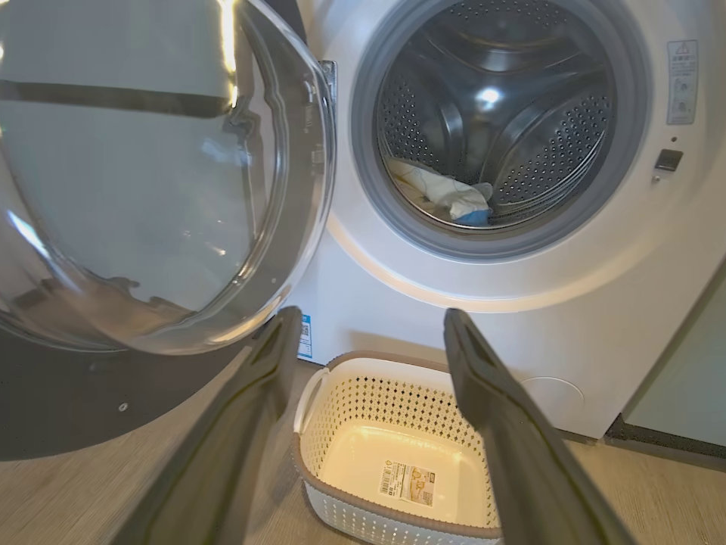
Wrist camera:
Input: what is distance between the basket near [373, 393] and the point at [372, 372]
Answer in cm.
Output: ~4cm.
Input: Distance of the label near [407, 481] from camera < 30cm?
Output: No.
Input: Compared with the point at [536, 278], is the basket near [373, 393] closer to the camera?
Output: No.
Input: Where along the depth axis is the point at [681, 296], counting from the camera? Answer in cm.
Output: ~44cm.
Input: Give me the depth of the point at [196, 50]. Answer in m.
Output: ~0.27m.
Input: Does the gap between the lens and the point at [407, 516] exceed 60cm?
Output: No.
